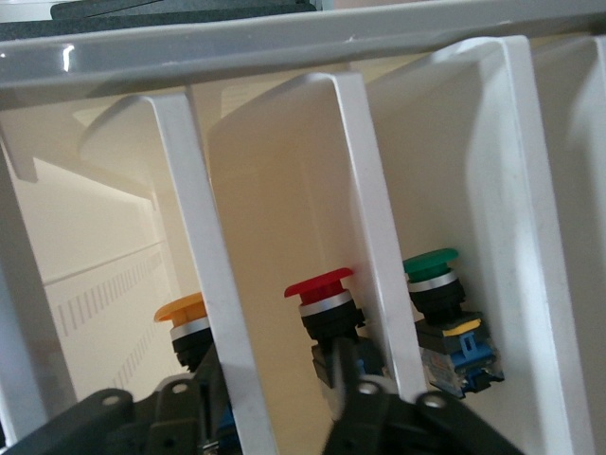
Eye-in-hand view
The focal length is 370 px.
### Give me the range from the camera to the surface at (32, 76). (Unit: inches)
4.3 in.

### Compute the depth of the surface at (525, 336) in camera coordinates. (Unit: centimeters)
17.1 cm.

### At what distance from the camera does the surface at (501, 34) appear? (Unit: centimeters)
15.1 cm.

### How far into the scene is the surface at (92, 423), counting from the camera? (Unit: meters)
0.098 m.

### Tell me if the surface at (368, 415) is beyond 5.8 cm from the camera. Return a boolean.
True

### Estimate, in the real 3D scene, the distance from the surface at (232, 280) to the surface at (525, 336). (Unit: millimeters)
139 mm.

